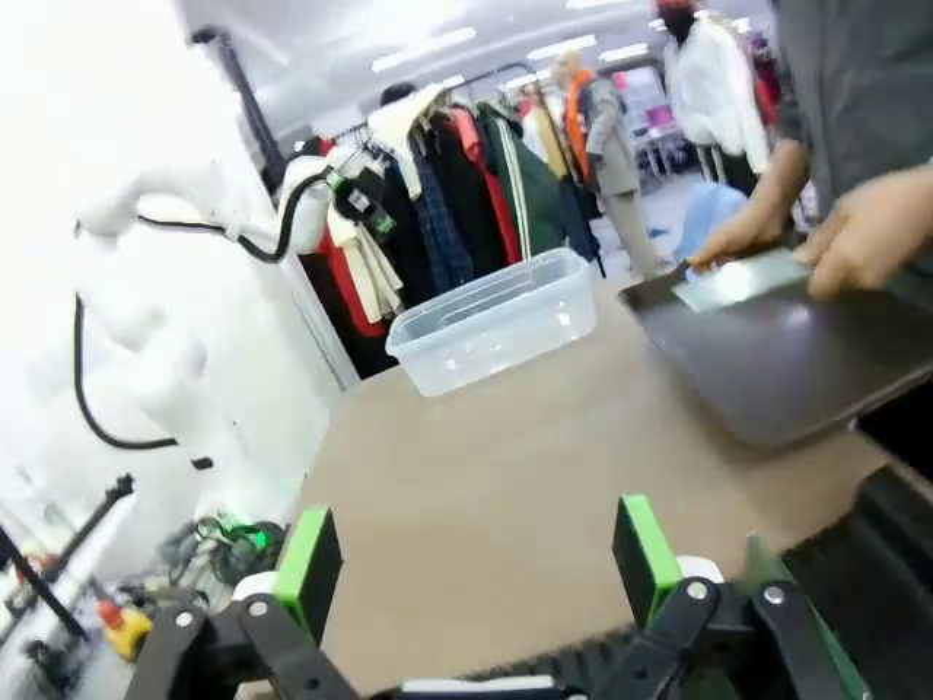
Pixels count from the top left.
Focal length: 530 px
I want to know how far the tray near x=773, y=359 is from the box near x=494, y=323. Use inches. Close to 16.1 inches.
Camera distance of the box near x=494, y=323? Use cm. It's 73.7 centimeters away.
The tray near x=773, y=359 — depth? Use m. Around 0.399 meters.
